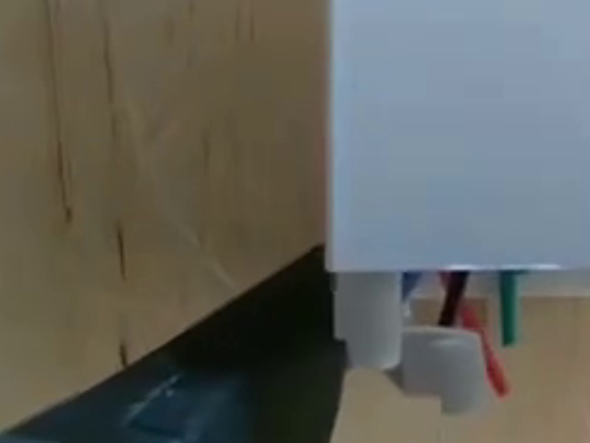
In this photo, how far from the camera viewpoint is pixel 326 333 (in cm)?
8.9

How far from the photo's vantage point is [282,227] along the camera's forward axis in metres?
0.118

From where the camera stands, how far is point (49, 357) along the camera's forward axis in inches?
4.97

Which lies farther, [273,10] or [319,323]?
[273,10]

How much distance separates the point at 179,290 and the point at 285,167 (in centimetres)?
2.4

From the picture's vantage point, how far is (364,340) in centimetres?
7.7

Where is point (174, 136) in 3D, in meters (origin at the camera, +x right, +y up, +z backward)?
(-0.016, 0.012, -0.117)

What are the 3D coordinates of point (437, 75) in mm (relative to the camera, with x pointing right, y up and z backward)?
(12, 12, -64)

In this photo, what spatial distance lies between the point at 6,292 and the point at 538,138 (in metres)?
0.088

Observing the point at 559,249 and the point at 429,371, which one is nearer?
the point at 559,249

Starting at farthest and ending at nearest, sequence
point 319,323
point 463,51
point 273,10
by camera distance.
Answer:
point 273,10 → point 319,323 → point 463,51

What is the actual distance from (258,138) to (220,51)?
0.044 feet

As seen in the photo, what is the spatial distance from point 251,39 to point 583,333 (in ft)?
0.221

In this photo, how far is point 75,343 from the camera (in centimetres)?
12.5

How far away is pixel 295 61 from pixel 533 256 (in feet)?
0.187

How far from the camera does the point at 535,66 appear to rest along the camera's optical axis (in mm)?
62

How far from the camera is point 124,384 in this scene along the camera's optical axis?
0.071 m

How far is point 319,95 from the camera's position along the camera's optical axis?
0.113m

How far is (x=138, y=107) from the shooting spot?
11.6cm

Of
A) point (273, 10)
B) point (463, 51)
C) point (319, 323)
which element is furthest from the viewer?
point (273, 10)

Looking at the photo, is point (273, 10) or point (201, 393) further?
point (273, 10)

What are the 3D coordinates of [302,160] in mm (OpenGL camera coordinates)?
(1, 9, -116)
